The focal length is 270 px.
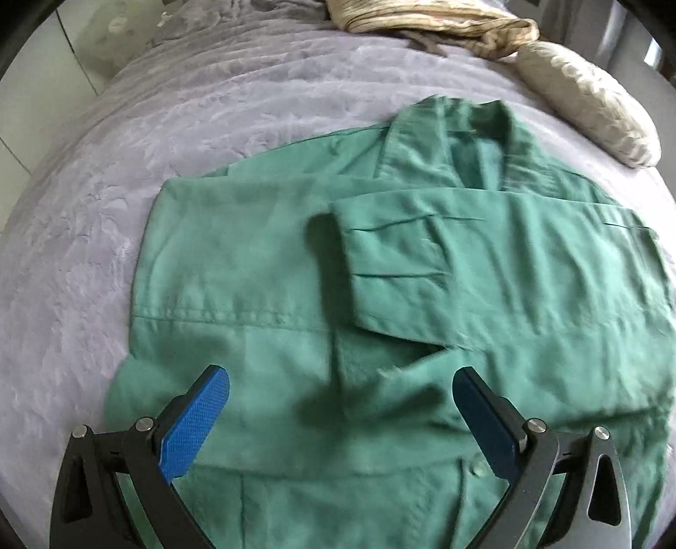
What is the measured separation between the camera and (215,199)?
18.2cm

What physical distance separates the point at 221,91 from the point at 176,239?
0.843 ft

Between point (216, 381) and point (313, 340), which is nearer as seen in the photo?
point (216, 381)

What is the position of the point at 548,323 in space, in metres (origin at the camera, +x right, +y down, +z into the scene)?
(0.146, 0.032, 0.143)

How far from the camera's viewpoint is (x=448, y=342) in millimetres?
141

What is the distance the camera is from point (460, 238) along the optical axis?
16.3 cm

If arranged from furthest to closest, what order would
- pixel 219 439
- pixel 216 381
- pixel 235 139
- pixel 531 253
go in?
pixel 235 139
pixel 531 253
pixel 219 439
pixel 216 381

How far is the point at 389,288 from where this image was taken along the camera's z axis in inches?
6.09

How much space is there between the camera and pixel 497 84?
283mm

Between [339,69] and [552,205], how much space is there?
305 millimetres

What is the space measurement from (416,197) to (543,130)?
27.3 centimetres

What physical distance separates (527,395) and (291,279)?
0.538ft

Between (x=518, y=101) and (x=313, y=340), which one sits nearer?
(x=313, y=340)

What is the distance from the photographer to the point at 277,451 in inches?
4.73

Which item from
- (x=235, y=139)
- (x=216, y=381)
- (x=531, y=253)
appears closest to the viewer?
(x=216, y=381)

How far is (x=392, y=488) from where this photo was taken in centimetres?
10.9

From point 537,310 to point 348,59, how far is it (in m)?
0.383

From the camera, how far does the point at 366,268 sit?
0.158 meters

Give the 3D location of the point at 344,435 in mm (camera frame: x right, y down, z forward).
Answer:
(4, 86, 124)

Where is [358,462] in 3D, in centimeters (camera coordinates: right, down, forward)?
(1.1, 10.0, 11.7)

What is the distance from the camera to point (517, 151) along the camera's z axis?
185mm

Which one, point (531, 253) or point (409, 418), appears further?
point (531, 253)

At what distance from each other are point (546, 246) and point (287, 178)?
205mm
